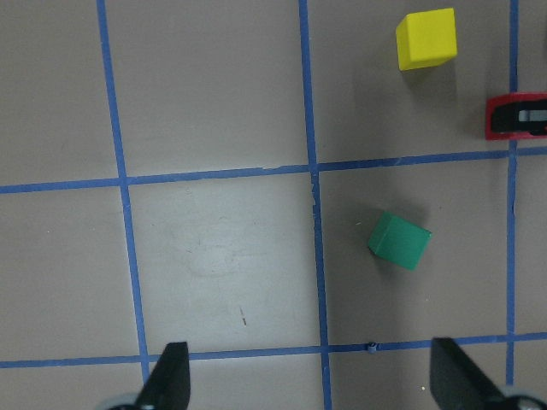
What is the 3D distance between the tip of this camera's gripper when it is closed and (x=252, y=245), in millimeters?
351

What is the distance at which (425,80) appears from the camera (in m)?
0.473

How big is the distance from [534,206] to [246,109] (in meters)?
0.376

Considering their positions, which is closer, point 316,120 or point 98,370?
point 316,120

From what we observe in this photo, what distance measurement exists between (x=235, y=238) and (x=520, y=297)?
1.223ft

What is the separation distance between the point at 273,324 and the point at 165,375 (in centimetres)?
41.6

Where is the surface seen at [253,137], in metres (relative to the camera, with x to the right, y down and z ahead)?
(-0.028, -0.085, 0.489)

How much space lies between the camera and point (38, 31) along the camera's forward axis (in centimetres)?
47.8

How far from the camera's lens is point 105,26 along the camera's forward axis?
1.561 feet

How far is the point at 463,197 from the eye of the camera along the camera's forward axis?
19.34 inches

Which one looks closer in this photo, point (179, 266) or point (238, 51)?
point (238, 51)

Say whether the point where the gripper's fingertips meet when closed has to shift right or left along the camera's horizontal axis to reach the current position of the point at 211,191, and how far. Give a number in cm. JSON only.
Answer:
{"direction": "left", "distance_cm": 9.3}

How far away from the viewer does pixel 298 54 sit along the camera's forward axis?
473 mm

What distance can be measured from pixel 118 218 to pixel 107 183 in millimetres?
47

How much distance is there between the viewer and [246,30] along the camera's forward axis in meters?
0.471

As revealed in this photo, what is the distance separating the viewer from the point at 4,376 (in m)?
0.544

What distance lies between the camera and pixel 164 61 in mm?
479

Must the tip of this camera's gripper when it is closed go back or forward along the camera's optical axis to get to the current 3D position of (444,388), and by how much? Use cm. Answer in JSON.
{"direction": "back", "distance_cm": 2.7}

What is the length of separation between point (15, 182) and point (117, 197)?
0.434 feet

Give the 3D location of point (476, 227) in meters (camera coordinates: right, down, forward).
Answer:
(0.251, 0.026, 0.496)

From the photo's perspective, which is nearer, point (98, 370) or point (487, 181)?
point (487, 181)

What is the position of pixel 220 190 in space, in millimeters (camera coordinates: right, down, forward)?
(-69, -20, 499)

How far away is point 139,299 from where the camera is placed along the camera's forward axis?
523mm

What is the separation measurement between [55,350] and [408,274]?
482 millimetres

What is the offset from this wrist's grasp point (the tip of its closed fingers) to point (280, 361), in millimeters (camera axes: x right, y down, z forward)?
(-6, 150, 369)
